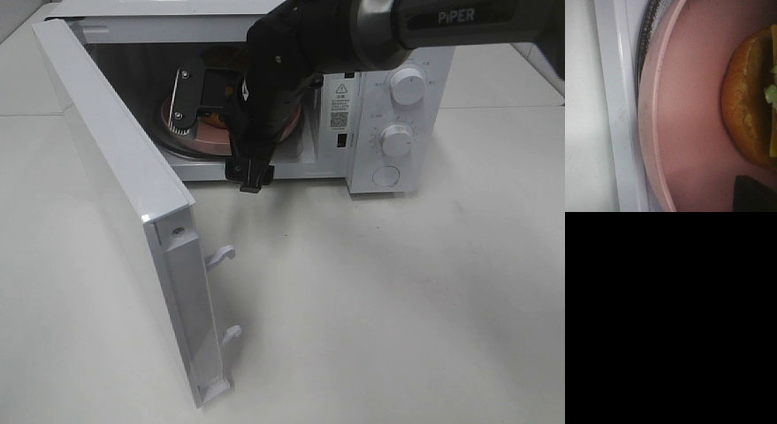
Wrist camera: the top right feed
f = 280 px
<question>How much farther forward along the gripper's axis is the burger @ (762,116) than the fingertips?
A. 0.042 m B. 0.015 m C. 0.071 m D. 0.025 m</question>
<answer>C</answer>
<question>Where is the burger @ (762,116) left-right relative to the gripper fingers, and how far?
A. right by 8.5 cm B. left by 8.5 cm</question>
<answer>A</answer>
